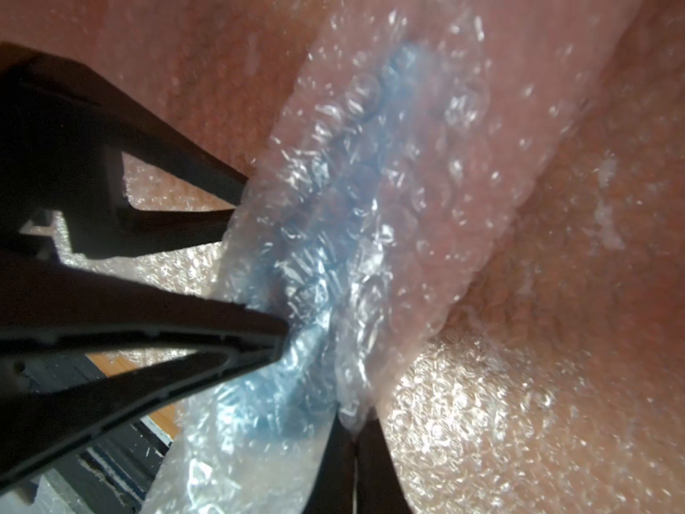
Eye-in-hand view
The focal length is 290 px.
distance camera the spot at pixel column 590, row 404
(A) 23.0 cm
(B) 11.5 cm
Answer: (B) 11.5 cm
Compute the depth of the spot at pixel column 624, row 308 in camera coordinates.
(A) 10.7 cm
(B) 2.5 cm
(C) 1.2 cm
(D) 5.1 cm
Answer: (A) 10.7 cm
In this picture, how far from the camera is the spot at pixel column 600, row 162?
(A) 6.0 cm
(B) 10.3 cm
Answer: (B) 10.3 cm
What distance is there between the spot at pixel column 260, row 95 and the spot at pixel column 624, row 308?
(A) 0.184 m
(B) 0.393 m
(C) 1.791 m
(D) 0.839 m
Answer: (A) 0.184 m
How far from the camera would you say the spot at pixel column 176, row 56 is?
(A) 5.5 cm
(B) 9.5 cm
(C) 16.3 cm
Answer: (C) 16.3 cm
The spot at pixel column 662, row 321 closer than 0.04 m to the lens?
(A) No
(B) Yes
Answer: (A) No
